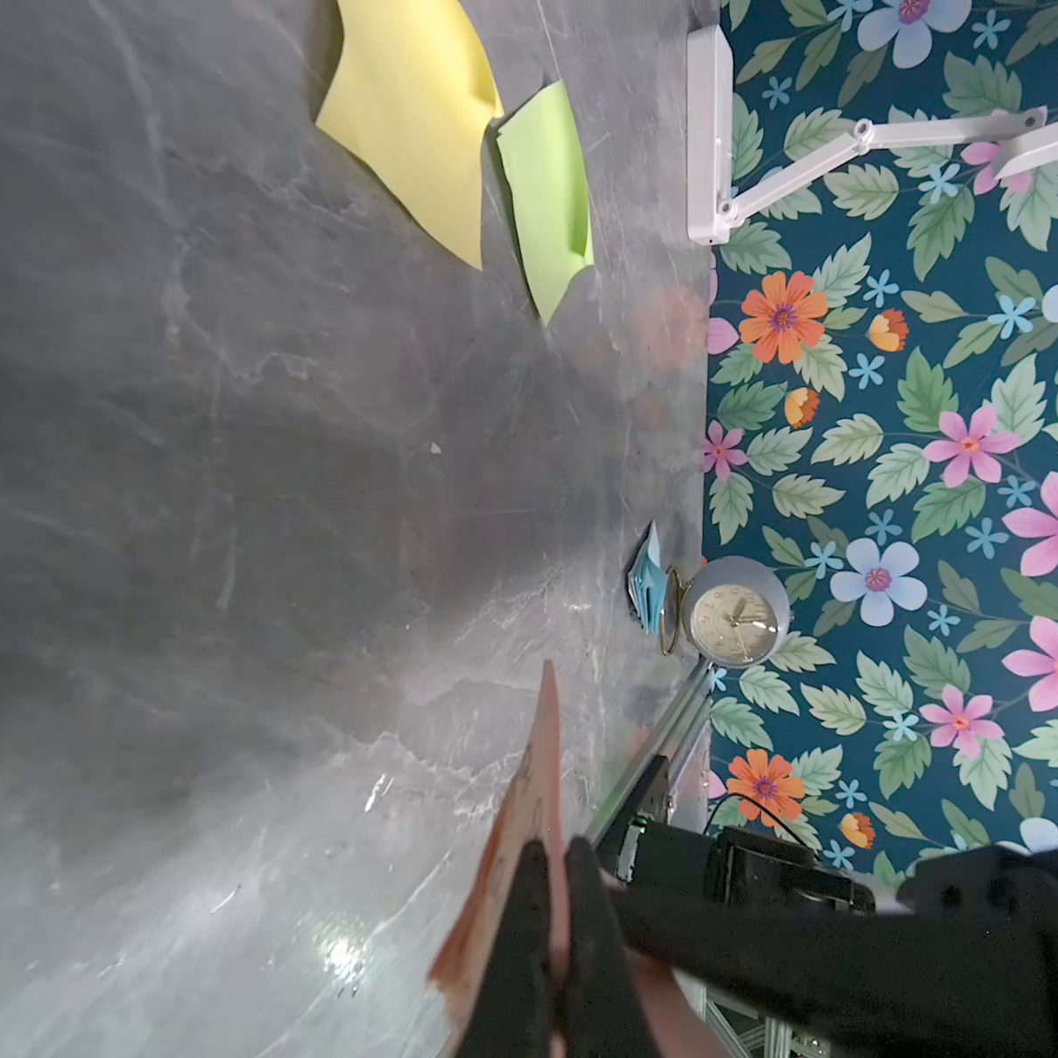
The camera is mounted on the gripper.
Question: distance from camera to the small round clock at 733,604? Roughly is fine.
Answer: Approx. 49 centimeters.

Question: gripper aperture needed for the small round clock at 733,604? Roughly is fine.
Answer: Approx. 9 centimeters.

